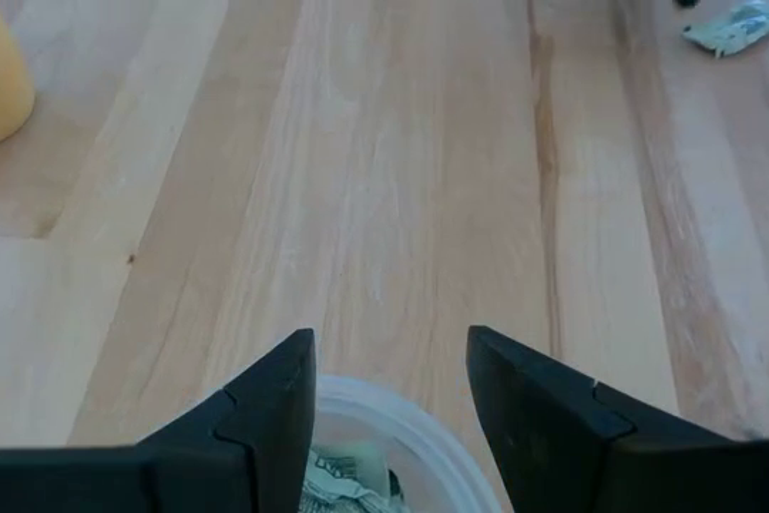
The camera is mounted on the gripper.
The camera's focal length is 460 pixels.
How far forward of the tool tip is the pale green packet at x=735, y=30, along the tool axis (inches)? 7.3 in in the pointing direction.
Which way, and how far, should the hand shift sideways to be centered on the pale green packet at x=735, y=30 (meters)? Maybe 0.205 m right.
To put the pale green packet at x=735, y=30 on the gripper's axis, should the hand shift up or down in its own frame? It's up in the gripper's frame.
